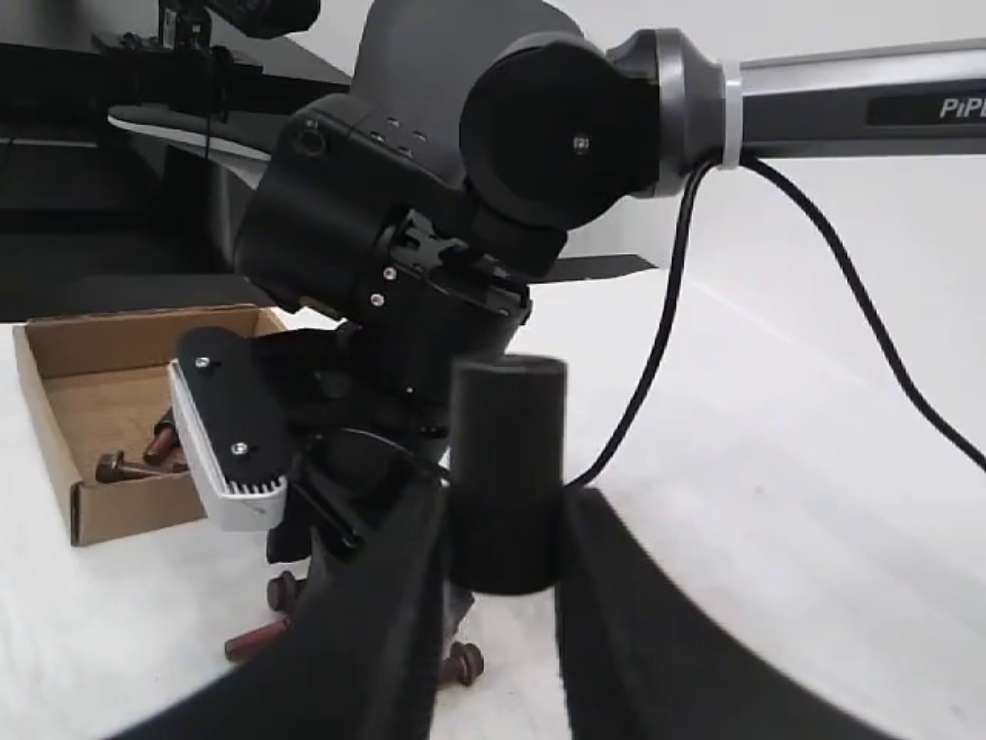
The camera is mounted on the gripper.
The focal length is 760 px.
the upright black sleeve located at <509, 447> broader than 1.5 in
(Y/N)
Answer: N
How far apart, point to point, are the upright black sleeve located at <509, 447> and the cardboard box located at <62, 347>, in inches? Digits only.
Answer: 17.6
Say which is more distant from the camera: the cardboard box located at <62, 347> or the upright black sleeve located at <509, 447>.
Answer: cardboard box
